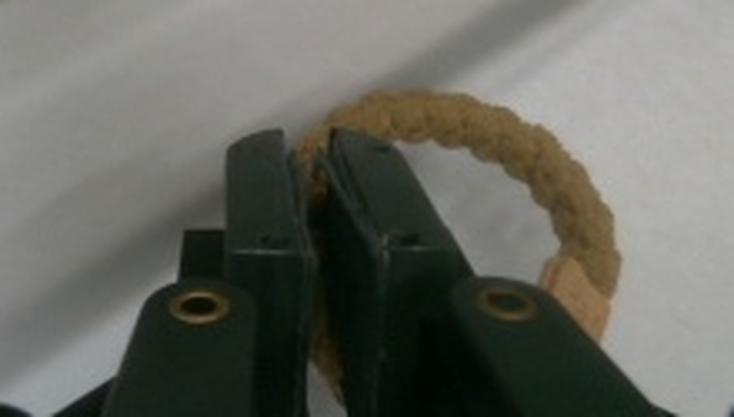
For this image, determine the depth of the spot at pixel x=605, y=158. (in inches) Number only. 6.0
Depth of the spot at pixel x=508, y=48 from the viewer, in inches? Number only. 6.2
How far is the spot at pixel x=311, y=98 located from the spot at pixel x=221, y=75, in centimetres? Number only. 1.8
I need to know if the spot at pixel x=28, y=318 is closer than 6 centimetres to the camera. no
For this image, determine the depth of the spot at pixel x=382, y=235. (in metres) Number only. 0.082
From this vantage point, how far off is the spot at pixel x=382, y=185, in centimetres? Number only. 9.2
